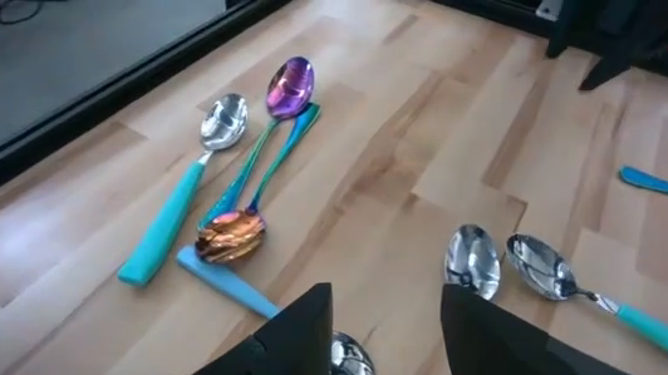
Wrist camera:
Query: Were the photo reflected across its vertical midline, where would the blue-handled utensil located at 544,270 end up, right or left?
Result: left
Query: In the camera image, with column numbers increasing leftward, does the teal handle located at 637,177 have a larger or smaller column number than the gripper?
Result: smaller
